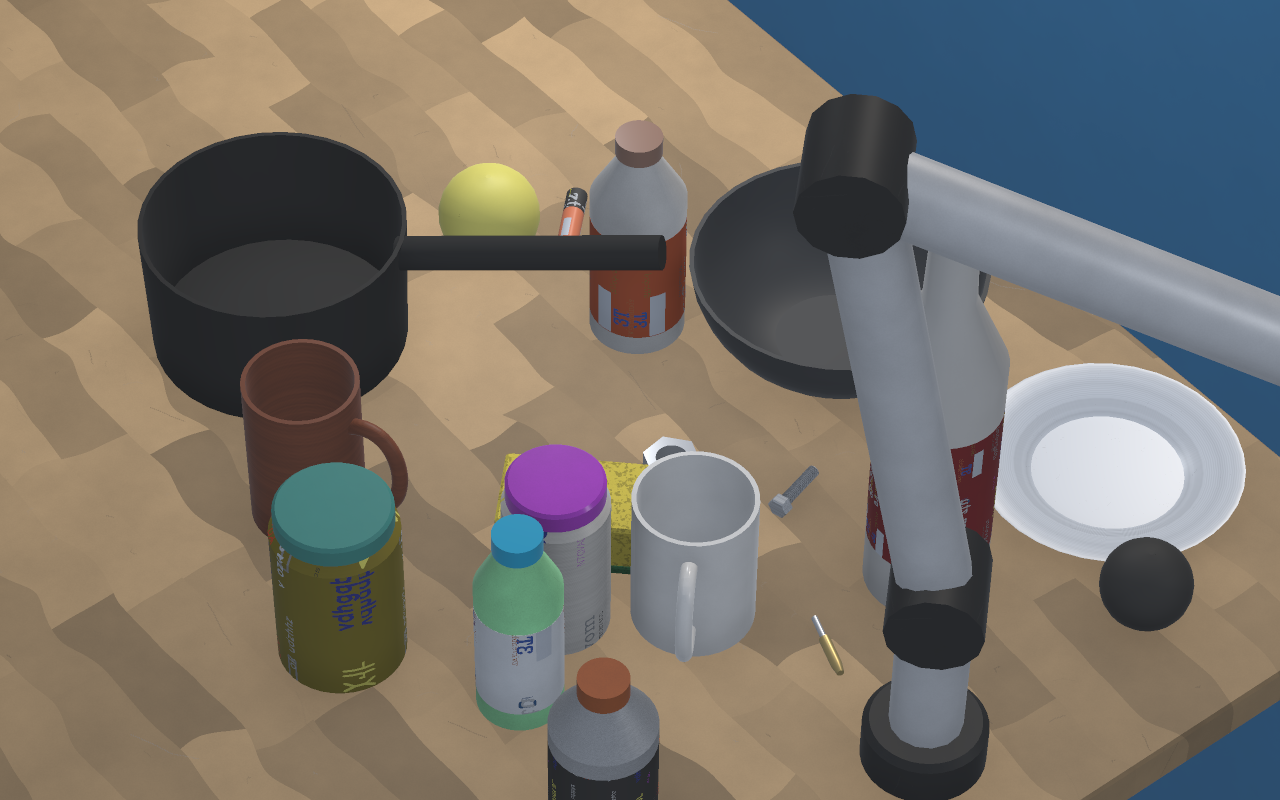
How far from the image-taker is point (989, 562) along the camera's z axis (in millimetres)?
2190

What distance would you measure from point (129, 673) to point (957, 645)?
50.8cm

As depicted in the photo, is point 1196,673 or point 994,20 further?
point 994,20

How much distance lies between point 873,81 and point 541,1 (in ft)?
1.37

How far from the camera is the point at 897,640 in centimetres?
216.9

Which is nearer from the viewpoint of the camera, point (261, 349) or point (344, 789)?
point (344, 789)

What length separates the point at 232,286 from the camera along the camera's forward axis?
8.366 feet

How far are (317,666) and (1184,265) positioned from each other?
0.60 meters

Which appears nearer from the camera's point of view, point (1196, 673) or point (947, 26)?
point (1196, 673)

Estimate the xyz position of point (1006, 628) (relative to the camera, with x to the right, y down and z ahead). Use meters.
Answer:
(0.222, 0.138, 2.357)

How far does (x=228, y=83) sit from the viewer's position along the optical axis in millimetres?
2694

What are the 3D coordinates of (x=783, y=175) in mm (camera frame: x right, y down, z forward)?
(93, -146, 2536)

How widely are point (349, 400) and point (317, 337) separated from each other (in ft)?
0.34

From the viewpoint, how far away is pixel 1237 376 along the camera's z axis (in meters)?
2.86

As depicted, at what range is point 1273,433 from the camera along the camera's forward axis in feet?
9.38

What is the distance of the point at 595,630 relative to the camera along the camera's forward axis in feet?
7.64

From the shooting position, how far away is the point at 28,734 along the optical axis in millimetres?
2293
